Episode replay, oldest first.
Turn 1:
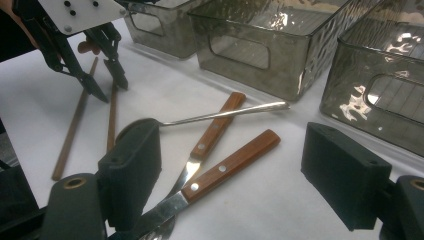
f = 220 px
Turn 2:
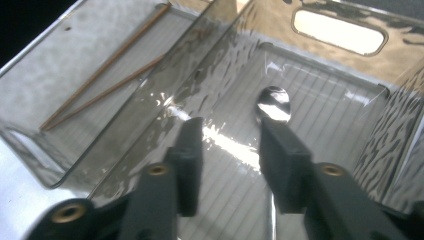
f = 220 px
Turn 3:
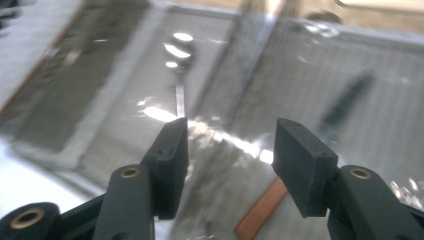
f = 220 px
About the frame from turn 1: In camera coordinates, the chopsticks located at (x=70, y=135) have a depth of 24.8 cm.
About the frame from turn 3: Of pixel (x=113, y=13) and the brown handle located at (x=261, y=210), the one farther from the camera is pixel (x=113, y=13).
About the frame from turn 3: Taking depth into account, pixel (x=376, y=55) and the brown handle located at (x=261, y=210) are 19.8 cm apart.
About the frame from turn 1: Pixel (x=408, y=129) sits 16.7 cm from the camera.
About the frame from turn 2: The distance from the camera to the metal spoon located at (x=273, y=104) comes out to 23.3 cm.
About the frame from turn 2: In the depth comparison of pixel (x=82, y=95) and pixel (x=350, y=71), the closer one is pixel (x=350, y=71).
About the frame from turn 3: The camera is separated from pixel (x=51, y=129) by 28.9 cm.
